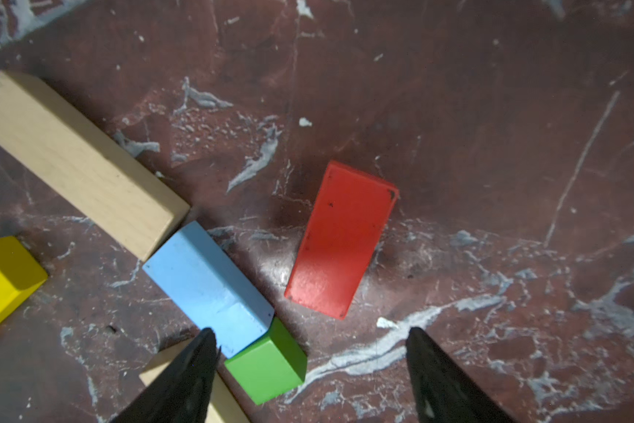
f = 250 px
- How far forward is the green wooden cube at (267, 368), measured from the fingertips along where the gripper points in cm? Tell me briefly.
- Approximately 1.2 cm.
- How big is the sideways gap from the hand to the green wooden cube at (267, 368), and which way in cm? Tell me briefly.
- About 2.2 cm left, I think.
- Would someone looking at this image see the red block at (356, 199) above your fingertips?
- Yes.
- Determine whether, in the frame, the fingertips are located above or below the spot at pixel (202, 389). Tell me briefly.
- In the frame, the fingertips are above the spot at pixel (202, 389).
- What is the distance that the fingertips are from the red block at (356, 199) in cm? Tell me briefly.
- About 5.3 cm straight-line.
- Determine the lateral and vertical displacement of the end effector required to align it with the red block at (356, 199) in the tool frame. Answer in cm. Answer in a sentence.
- Shift 1.8 cm right and 4.3 cm up.
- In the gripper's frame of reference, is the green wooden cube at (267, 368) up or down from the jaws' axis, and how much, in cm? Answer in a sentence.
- Move 3.8 cm down.
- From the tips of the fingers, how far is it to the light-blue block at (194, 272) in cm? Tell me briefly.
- Estimated at 6.0 cm.
